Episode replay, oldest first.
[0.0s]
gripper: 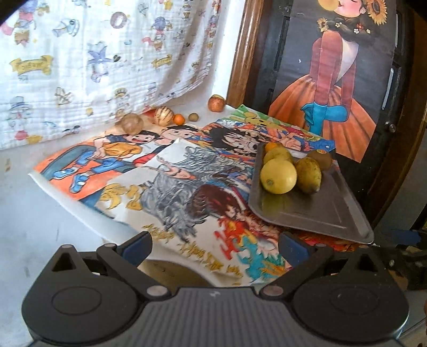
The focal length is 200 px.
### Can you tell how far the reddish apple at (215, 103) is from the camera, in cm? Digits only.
67.8

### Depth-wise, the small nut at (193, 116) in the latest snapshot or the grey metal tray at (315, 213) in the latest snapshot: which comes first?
grey metal tray

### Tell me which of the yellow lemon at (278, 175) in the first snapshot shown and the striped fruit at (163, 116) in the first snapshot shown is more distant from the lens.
striped fruit

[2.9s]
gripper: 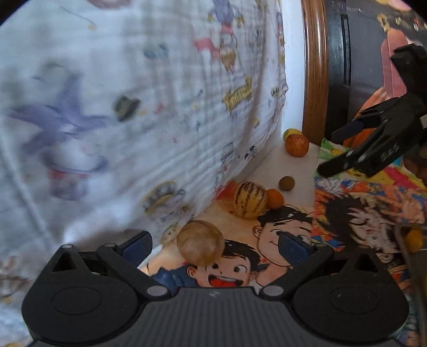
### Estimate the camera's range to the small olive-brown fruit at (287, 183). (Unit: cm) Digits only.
32.9

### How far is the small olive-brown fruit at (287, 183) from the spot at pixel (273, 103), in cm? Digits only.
14.6

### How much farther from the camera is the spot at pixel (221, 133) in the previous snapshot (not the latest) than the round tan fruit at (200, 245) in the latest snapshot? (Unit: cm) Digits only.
29.5

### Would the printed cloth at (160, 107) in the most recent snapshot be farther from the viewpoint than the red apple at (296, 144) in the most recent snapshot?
nope

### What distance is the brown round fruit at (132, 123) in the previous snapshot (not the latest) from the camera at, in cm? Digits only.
36.6

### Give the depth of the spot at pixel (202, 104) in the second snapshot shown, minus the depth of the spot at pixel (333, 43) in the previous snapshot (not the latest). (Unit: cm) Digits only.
-49.3

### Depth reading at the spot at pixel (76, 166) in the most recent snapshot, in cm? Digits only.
7.8

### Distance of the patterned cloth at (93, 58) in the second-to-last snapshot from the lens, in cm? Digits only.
22.5

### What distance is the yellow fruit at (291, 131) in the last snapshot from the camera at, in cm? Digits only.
51.1

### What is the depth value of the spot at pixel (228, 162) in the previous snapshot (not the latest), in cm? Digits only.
35.2

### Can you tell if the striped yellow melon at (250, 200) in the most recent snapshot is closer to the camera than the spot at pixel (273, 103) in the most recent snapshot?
yep

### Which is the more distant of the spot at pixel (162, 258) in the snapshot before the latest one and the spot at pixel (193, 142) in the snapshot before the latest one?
spot at pixel (193, 142) in the snapshot before the latest one

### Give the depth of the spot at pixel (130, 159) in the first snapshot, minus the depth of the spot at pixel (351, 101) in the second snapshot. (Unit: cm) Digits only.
-28.7

